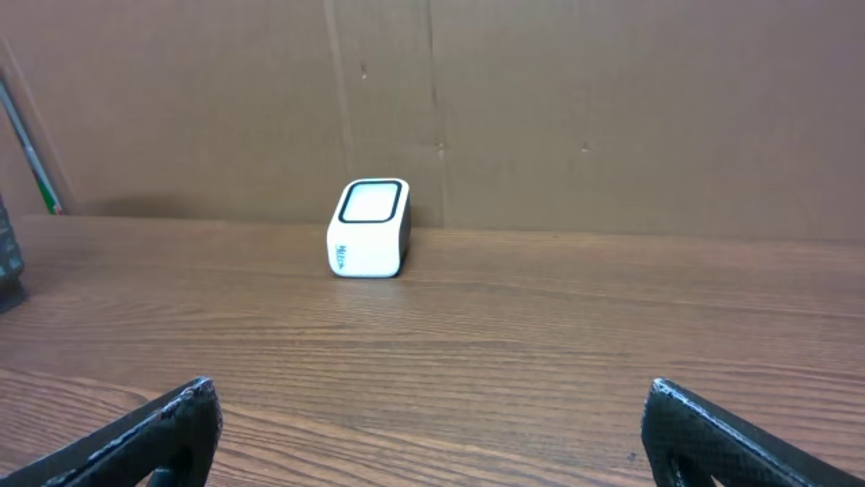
What lateral offset separates the white scanner from the gripper's fingertips?
Options: left: 73 millimeters | right: 73 millimeters
Answer: left: 73 millimeters
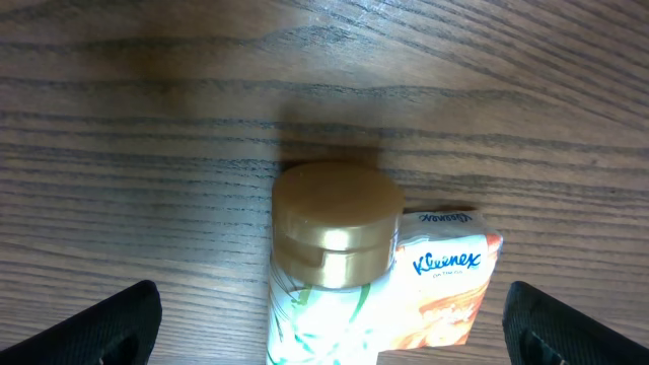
What lateral offset separates the gold-capped tube from the gripper's fingertips?
Answer: Right: 4 millimeters
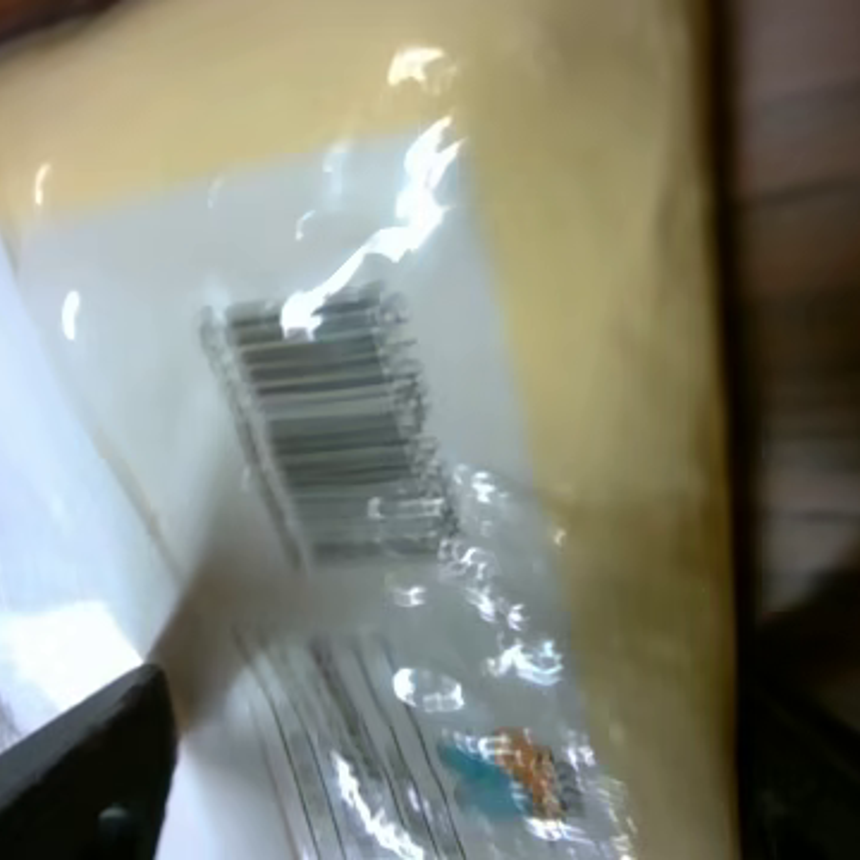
What lateral offset separates the barcode seen at 326,431 from the gripper's fingertips?
Answer: Left: 12 millimeters
